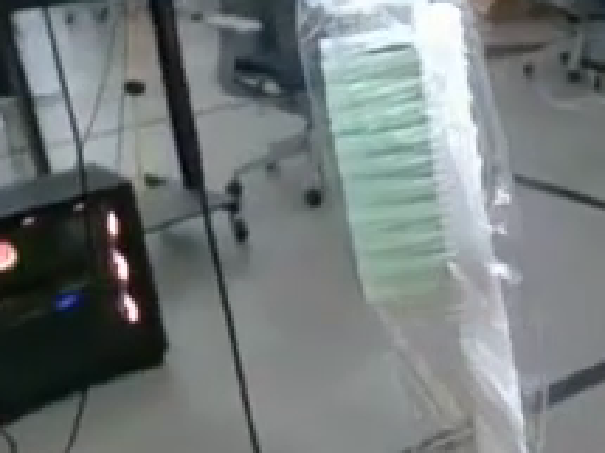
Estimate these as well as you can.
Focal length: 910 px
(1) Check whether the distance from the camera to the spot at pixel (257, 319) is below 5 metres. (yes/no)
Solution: Yes.
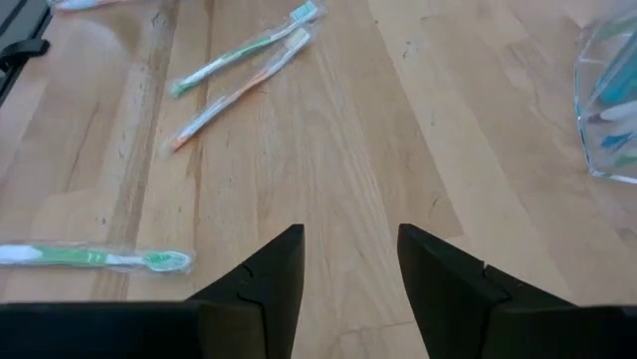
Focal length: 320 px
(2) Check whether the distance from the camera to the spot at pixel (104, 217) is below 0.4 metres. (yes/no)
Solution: Yes.
